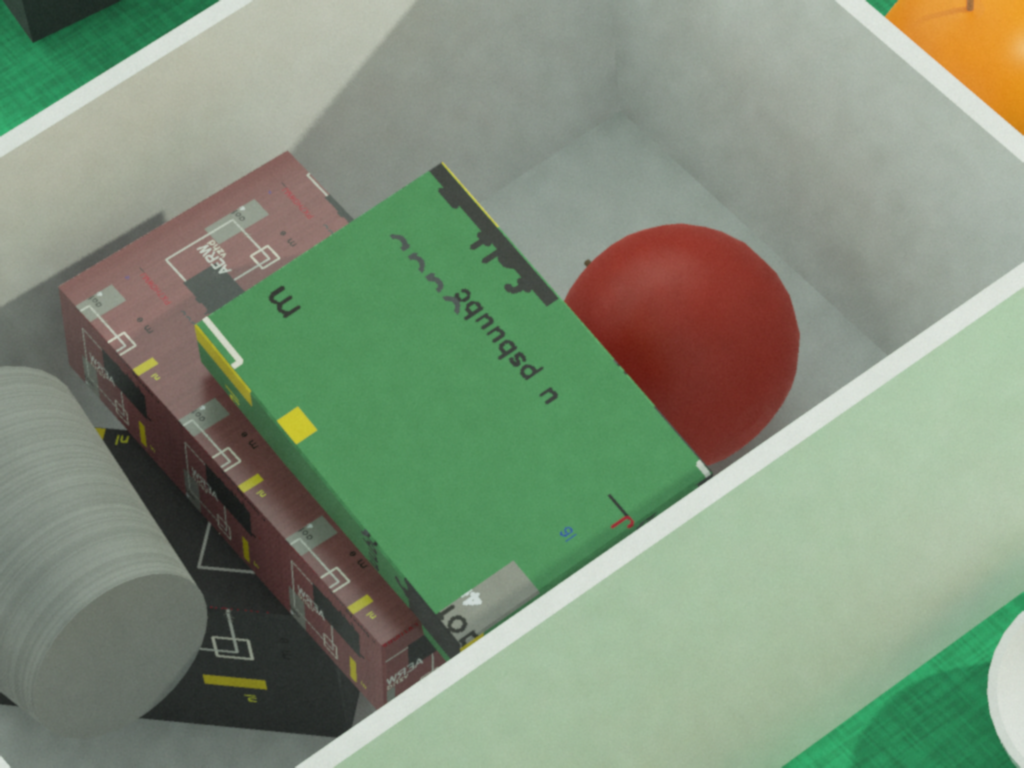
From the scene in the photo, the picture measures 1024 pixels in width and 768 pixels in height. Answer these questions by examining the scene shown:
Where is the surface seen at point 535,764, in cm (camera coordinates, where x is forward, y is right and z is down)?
(130.5, 0.7, 11.5)

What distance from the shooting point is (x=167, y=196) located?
144.4 cm

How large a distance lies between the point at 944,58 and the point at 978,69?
0.013 meters

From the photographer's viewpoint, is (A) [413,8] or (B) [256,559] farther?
(A) [413,8]

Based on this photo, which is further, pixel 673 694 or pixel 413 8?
pixel 413 8

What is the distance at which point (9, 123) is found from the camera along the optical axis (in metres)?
1.609

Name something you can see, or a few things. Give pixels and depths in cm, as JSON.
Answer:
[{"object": "box", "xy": [447, 409], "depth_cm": 133.6}]

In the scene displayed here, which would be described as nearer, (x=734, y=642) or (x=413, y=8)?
(x=734, y=642)

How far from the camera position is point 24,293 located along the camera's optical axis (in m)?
1.427

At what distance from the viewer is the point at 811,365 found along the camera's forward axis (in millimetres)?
1508

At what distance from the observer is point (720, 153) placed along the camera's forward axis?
1531 millimetres

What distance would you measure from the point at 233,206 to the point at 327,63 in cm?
6.9

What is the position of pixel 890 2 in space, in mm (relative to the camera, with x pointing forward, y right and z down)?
(1610, 141, -142)

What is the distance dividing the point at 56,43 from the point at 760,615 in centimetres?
43.4

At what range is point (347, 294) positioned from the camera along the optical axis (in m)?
1.355

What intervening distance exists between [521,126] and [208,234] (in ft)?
0.589

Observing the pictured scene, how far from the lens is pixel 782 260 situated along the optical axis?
1.537 m

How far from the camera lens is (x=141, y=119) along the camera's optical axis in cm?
140.9
